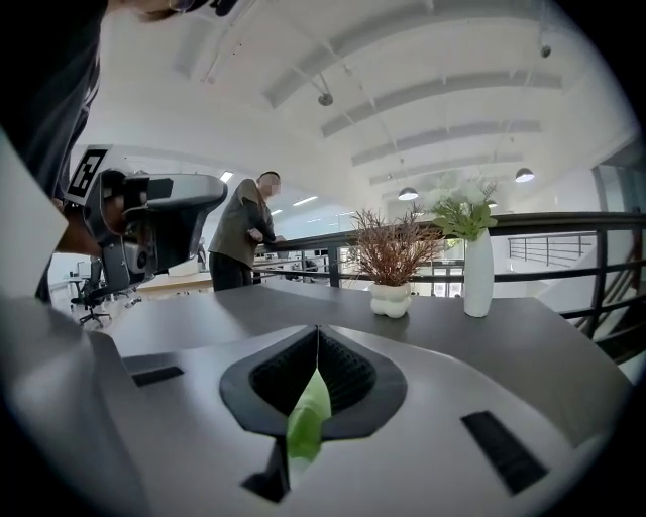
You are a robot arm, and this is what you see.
Is the spot at (252,335) more distant from the camera than 0.1 meters?
1: Yes 2: No
Answer:
1
Check whether the distance from the camera to the spot at (383,200) exceeds 3 meters.
1: Yes 2: No
Answer:
1
From where this photo was taken, how far away is the spot at (190,283)?
1: 1.4 meters 2: 1.0 meters
Answer:
2
I'd like the distance from the camera to the spot at (445,142).
1: 0.9 meters 2: 0.5 meters 3: 2.9 meters 4: 1.6 meters
Answer:
3
The spot at (220,305) or the spot at (314,217), which one's closer?
1: the spot at (220,305) 2: the spot at (314,217)
Answer:
1
Is the spot at (344,135) nearer than 1 meter to the camera or not?
1: No 2: Yes
Answer:
1
The spot at (383,200) to the spot at (252,335), how far?
1: 5.3 meters 2: 15.3 meters 3: 10.7 meters 4: 7.6 meters
Answer:
4
